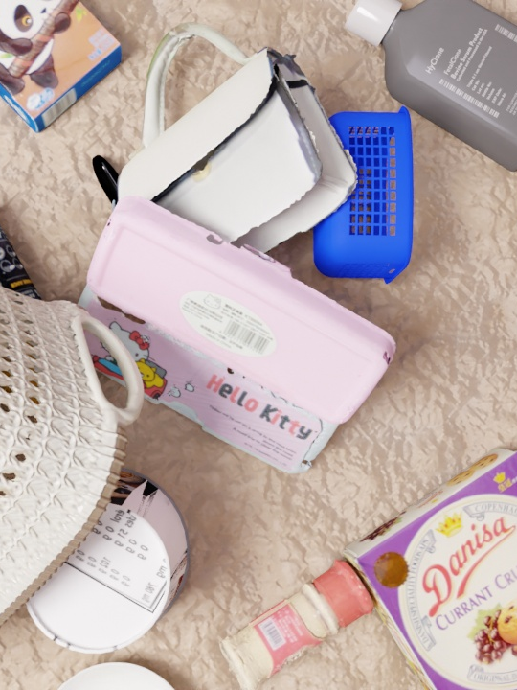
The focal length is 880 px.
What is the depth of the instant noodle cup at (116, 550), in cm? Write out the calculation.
Edges: (168, 495), (59, 645)
Actual size ≈ 11.9 cm
Apparent size = sqrt((168 - 59)^2 + (645 - 495)^2) = 185 px
Distance from the camera = focal length * actual size / apparent size = 880 * 11.9 / 185 = 56.6 cm
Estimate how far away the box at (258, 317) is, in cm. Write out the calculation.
Edges: (98, 241), (357, 412)
Actual size ≈ 20.7 cm
Apparent size = sqrt((357 - 98)^2 + (412 - 241)^2) = 310 px
Distance from the camera = focal length * actual size / apparent size = 880 * 20.7 / 310 = 58.8 cm
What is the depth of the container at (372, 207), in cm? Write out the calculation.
Edges: (367, 111), (361, 278)
Actual size ≈ 11.9 cm
Apparent size = sqrt((367 - 361)^2 + (278 - 111)^2) = 167 px
Distance from the camera = focal length * actual size / apparent size = 880 * 11.9 / 167 = 62.7 cm
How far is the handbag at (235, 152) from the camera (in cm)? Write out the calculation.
Edges: (145, 107), (356, 181)
Actual size ≈ 15.2 cm
Apparent size = sqrt((356 - 145)^2 + (181 - 107)^2) = 224 px
Distance from the camera = focal length * actual size / apparent size = 880 * 15.2 / 224 = 59.7 cm
